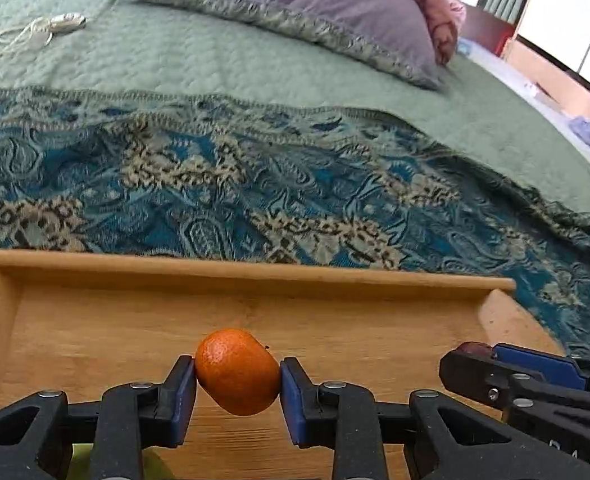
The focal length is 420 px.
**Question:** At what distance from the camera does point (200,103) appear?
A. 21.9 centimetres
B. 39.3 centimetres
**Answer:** B

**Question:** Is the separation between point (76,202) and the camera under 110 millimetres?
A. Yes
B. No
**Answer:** B

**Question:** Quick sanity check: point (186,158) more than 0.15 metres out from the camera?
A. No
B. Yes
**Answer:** B

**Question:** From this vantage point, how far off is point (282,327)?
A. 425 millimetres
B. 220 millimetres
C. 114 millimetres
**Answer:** B

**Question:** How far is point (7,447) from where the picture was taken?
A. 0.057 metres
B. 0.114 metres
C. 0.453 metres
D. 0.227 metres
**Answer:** A

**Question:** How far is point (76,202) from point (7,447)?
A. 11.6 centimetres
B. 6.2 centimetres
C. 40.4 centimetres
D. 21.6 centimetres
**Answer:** D

